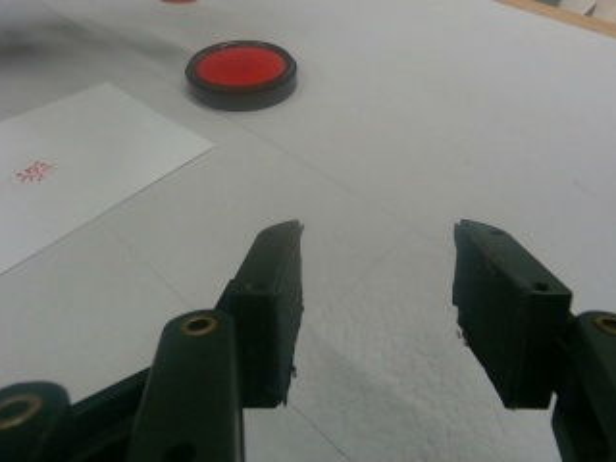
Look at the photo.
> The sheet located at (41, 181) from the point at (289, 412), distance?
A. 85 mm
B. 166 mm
B. 166 mm
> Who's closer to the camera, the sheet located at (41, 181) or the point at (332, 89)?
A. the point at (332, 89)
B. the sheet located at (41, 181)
B. the sheet located at (41, 181)
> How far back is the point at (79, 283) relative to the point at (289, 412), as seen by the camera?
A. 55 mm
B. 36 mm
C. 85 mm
B. 36 mm
